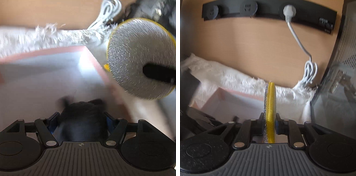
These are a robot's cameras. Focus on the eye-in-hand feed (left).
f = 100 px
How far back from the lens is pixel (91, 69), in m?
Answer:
Estimated at 0.220 m.
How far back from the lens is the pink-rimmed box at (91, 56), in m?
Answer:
Estimated at 0.205 m.
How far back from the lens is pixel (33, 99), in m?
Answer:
Estimated at 0.163 m.
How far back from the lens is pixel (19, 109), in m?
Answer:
Estimated at 0.143 m.
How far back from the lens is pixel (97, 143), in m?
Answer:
Estimated at 0.061 m.
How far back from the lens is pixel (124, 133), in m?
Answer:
Estimated at 0.073 m.
